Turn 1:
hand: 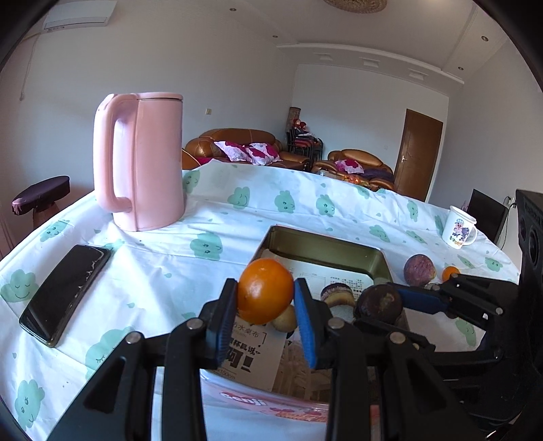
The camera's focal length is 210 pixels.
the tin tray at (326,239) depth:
0.25m
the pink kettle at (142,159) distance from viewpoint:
0.24m
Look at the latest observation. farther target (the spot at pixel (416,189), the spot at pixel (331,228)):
The spot at pixel (416,189)
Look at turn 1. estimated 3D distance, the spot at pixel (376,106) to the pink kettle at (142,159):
4.64m
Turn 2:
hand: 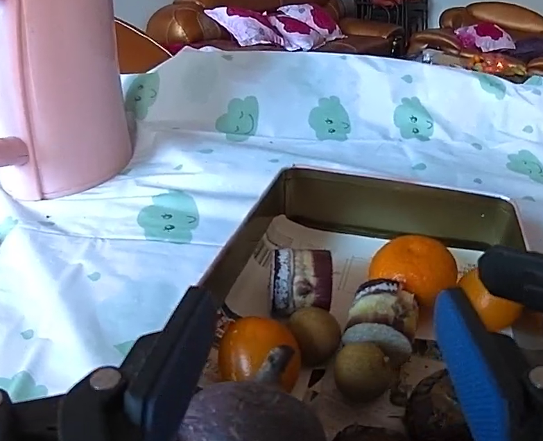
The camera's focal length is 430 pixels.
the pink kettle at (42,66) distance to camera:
0.27m
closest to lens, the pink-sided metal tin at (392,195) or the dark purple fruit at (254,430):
The dark purple fruit
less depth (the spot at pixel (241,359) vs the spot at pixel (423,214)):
The spot at pixel (241,359)
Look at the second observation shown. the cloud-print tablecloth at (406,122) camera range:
0.43m
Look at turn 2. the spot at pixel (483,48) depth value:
2.93m
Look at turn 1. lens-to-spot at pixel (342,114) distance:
3.70m
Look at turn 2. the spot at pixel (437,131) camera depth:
0.42m
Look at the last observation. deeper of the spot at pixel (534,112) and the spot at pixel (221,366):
The spot at pixel (534,112)
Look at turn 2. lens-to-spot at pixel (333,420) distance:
0.16m
